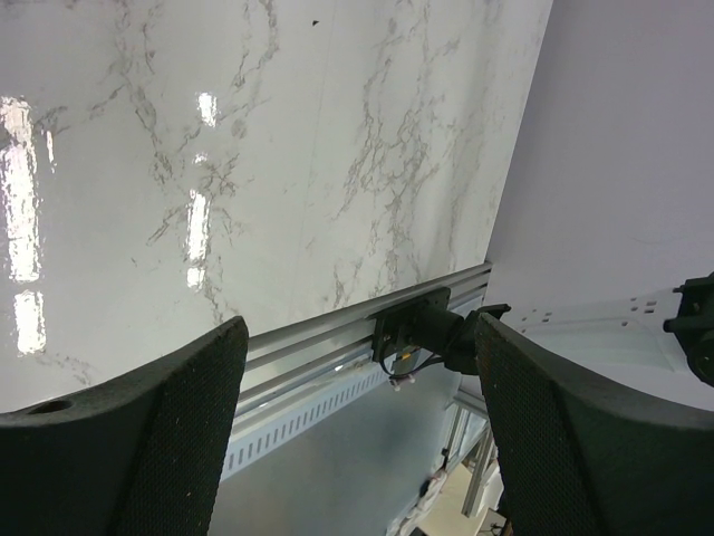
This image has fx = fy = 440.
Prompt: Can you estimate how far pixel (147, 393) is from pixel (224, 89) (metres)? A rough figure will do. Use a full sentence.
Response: The direct distance between pixel (224, 89) and pixel (147, 393) works out to 0.25 m.

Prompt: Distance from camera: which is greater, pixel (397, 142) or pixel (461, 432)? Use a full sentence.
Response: Of pixel (397, 142) and pixel (461, 432), the more remote from the camera is pixel (461, 432).

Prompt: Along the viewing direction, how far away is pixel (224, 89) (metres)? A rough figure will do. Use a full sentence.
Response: Pixel (224, 89) is at a depth of 0.28 m.

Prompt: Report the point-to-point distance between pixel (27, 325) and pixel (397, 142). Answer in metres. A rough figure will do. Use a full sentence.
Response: The Euclidean distance from pixel (27, 325) to pixel (397, 142) measures 0.36 m.

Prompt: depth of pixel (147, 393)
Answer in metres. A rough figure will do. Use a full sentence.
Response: From the look of it, pixel (147, 393) is 0.08 m from the camera.

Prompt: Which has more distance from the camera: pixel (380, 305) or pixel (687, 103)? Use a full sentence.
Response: Between pixel (687, 103) and pixel (380, 305), the greater distance from the camera belongs to pixel (687, 103).

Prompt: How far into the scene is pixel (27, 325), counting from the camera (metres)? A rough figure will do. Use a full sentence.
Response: Measured from the camera, pixel (27, 325) is 0.23 m away.

